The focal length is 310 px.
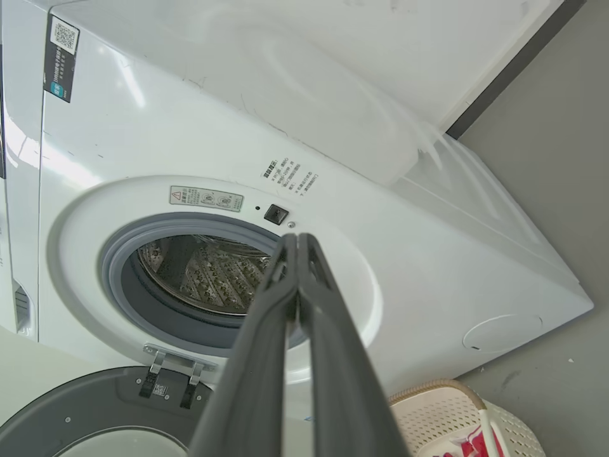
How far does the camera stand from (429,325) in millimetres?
473

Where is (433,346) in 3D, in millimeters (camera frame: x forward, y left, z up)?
(512, -208, -191)

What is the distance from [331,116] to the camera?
390mm

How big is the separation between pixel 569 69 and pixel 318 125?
0.686 metres

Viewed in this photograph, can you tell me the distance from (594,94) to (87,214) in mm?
892

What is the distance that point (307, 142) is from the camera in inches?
11.68

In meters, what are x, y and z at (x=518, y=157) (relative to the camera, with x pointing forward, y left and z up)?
(0.705, -0.478, 0.159)

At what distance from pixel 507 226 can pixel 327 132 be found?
0.328m

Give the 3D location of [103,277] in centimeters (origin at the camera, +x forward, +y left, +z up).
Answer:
(45.2, 29.8, -7.3)

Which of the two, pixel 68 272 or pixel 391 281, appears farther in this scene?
pixel 68 272

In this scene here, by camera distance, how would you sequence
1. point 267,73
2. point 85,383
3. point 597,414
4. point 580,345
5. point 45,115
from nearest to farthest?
point 45,115, point 267,73, point 597,414, point 580,345, point 85,383

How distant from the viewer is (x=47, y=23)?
228 millimetres

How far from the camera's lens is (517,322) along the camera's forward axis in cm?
46.8

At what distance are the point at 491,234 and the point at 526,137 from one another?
449mm

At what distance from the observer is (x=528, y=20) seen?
71.6cm

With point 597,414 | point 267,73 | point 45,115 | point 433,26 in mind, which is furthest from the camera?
point 433,26

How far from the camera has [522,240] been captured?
1.550 feet

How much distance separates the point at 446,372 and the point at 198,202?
0.521 meters

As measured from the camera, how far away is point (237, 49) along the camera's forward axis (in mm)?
380

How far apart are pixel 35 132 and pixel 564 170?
818 mm

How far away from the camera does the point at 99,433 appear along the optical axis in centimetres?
49.8

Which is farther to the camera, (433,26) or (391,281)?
(433,26)
